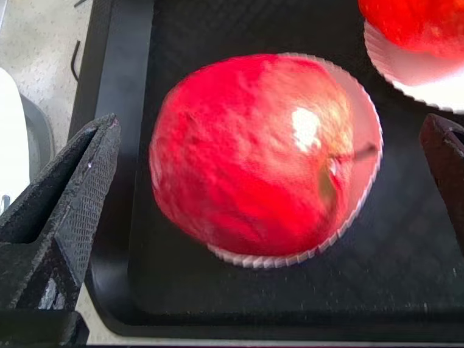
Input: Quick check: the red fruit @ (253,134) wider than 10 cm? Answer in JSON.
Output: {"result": false}
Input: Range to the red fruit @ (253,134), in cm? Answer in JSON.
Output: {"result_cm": 12.3}
